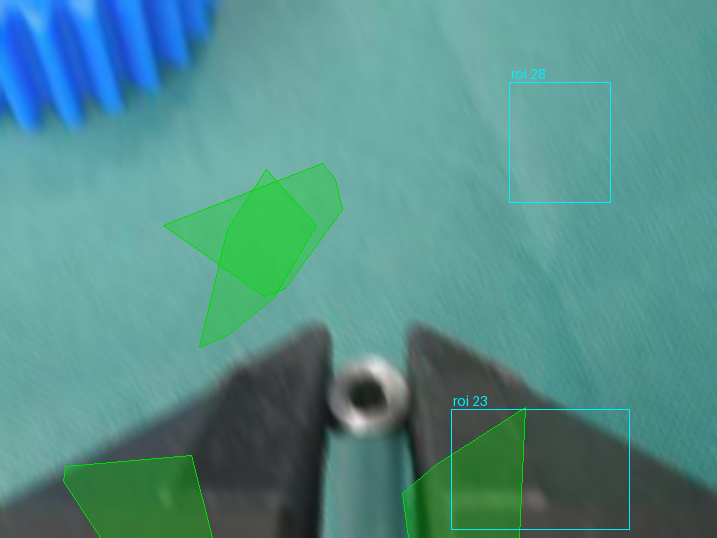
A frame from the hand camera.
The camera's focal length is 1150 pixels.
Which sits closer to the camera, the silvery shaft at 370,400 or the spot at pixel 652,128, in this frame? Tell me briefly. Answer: The silvery shaft at 370,400, it seems.
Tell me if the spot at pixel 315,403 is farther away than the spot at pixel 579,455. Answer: yes
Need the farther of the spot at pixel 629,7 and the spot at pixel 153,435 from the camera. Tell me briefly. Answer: The spot at pixel 629,7 is farther.
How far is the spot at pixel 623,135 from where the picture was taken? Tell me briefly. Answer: Roughly 0.249m from the viewpoint.
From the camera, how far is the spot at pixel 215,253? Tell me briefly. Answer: 0.232m, roughly.
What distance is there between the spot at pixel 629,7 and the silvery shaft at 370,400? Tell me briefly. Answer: roughly 0.157m
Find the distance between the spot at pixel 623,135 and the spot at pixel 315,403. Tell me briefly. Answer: It's about 0.142m.
